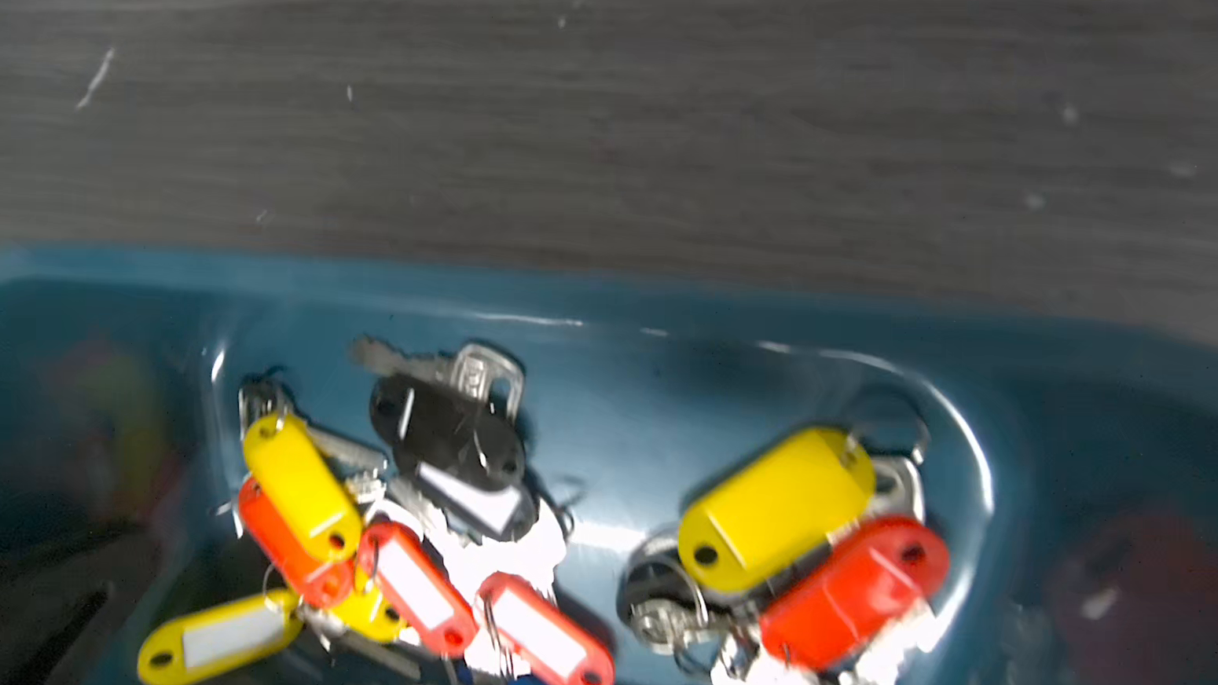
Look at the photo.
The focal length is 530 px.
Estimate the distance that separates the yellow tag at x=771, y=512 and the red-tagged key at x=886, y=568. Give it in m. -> 0.029m
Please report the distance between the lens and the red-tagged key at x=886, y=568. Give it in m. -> 0.124m
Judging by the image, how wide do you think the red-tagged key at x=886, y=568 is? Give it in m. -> 0.021m
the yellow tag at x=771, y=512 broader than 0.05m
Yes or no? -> no
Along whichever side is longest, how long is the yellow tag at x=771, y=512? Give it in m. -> 0.050m
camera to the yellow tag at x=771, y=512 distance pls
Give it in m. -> 0.126m
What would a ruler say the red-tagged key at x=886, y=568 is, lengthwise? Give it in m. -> 0.049m
